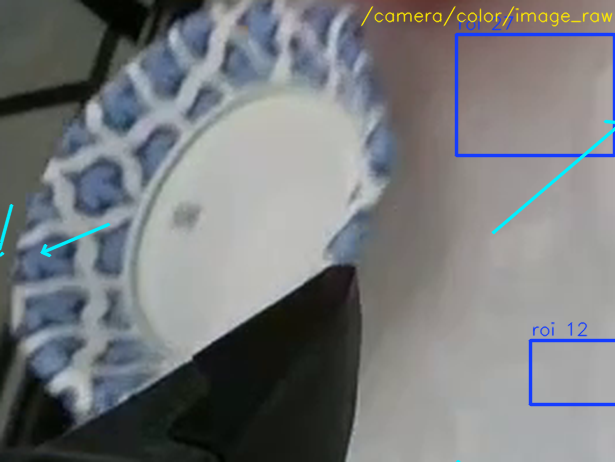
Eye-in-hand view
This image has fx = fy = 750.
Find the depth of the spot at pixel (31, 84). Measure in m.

2.316

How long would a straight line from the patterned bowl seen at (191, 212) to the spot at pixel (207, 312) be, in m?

0.055

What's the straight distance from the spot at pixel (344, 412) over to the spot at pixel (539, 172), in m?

0.210

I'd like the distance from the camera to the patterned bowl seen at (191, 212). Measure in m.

0.381

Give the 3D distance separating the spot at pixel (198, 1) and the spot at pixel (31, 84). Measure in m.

2.014

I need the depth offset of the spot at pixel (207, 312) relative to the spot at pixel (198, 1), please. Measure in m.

-0.104

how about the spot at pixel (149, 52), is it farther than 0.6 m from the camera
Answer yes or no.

No

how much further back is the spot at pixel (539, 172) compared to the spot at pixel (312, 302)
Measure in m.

0.190

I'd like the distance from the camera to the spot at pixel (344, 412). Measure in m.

0.098

